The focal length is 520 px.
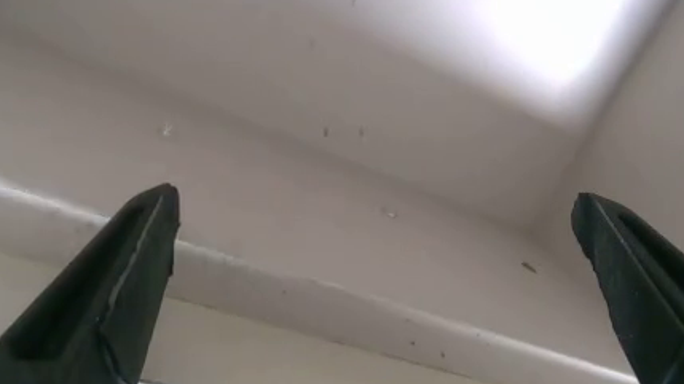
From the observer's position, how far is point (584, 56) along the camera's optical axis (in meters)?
0.268

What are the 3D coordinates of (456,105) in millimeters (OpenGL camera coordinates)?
(60, 45, -273)

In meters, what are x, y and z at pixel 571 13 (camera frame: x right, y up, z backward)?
(0.113, 0.088, -0.259)

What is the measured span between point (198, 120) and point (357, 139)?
8.2 cm

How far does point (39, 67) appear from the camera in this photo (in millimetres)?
219

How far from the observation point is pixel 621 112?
0.263 metres

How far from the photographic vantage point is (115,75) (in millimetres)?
246

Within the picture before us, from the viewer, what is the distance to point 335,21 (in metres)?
0.249

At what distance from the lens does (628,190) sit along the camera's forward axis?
24.2 centimetres

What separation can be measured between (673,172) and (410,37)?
0.433 ft

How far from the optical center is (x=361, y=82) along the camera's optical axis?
0.262 m

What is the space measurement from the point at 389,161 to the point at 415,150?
15 mm

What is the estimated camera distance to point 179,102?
9.83 inches

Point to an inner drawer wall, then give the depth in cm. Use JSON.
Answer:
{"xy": [362, 93], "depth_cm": 26.5}

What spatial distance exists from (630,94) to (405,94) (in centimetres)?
11.2
